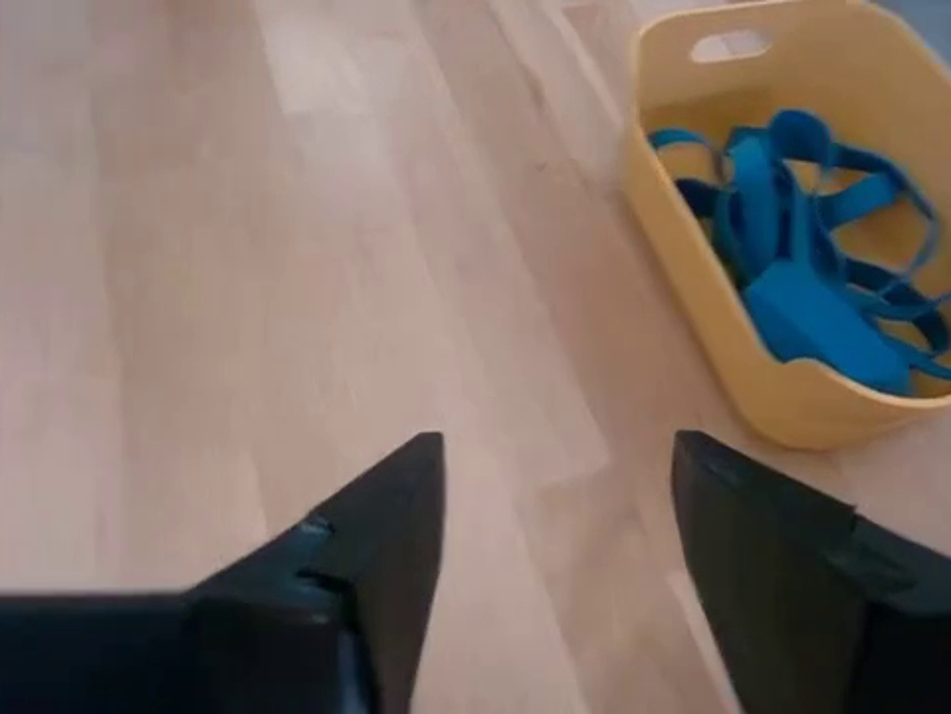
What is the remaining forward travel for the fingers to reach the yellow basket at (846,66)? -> 25.6 centimeters from the fingertips.
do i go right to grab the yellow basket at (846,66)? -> yes
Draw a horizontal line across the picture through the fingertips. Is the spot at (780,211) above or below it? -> The spot at (780,211) appears above the fingertips in the picture.
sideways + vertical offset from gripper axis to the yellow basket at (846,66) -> Go 16.6 centimeters to the right and 7.8 centimeters up.
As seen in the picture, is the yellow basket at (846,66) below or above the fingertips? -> The yellow basket at (846,66) appears above the fingertips in the picture.
